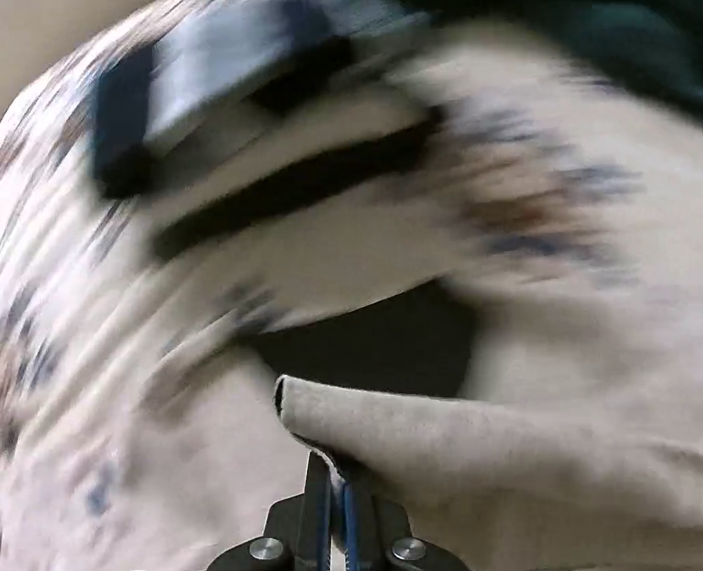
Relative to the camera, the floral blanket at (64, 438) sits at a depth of 222 mm.
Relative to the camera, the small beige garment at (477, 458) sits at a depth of 110 mm.
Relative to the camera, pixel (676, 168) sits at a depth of 239 mm.
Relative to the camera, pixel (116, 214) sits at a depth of 334 mm.
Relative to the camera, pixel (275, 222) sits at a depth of 277 mm.
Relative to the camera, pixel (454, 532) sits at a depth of 125 mm.
